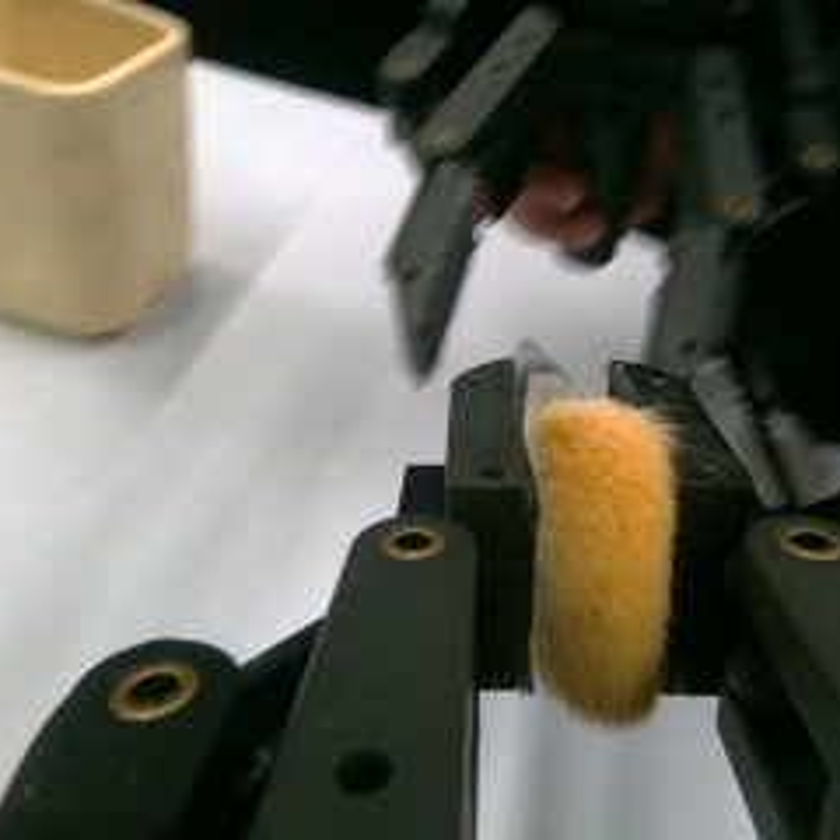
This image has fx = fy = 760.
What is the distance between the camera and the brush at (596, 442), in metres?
0.081 metres
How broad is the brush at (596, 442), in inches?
0.6 inches
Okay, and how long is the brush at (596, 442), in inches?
1.4 inches
